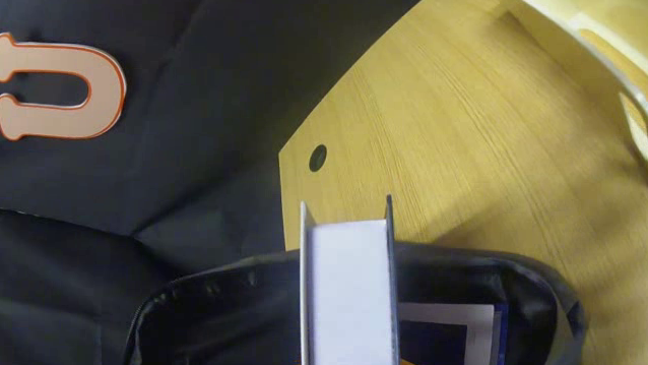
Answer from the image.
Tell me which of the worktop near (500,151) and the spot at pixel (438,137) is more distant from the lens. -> spot at pixel (438,137)
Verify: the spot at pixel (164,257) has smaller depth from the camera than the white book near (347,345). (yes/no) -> no
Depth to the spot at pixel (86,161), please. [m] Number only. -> 0.628
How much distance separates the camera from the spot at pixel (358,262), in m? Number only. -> 0.116
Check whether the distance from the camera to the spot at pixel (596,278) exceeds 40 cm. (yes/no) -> no
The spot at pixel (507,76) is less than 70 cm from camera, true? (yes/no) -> yes
